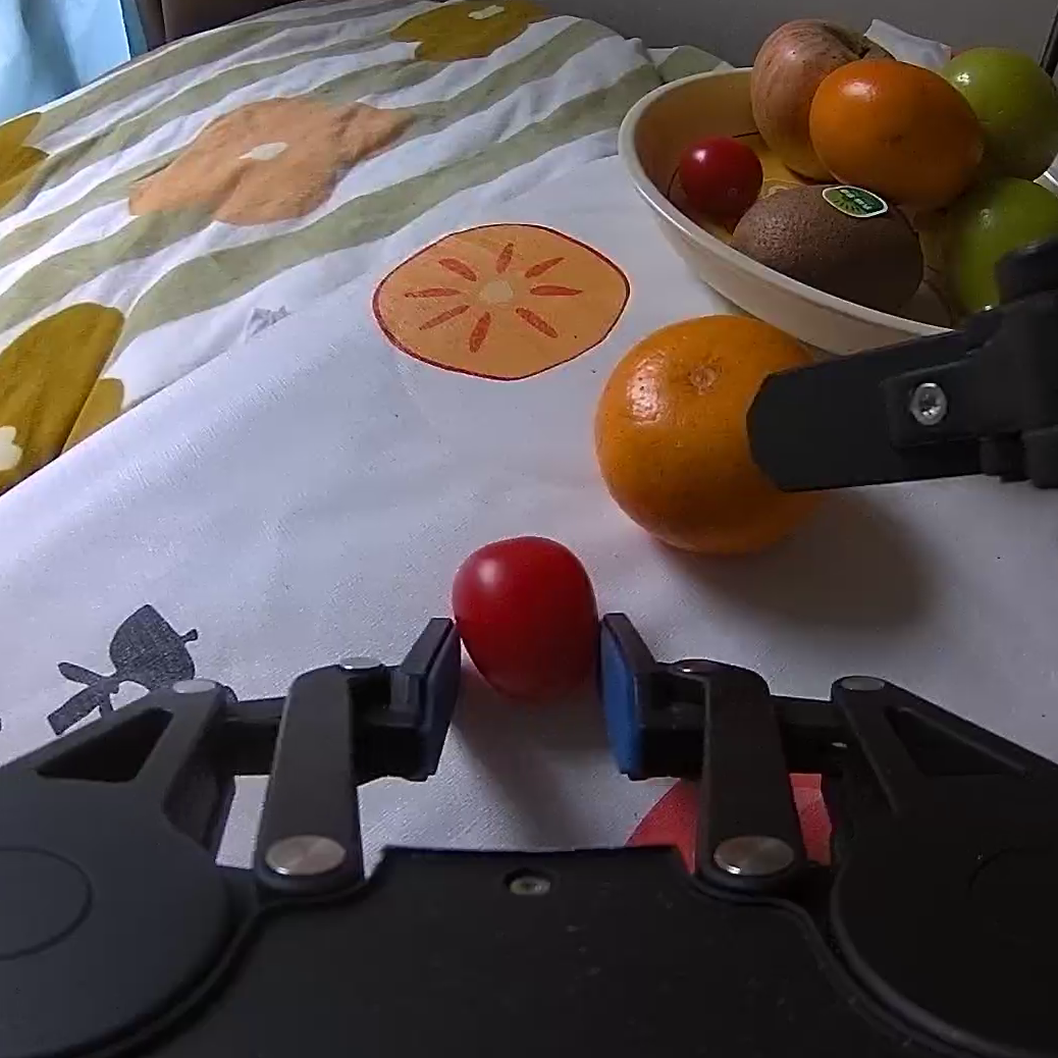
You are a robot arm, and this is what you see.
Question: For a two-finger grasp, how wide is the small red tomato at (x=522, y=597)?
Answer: 2.7 centimeters.

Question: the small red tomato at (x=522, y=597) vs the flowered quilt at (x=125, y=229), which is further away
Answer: The flowered quilt.

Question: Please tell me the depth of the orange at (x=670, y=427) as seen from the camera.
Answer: 16.0 centimeters.

